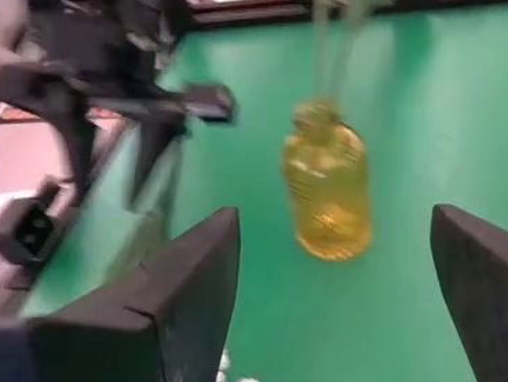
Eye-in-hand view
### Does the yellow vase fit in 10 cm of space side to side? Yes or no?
yes

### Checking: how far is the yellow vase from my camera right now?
30.8 cm

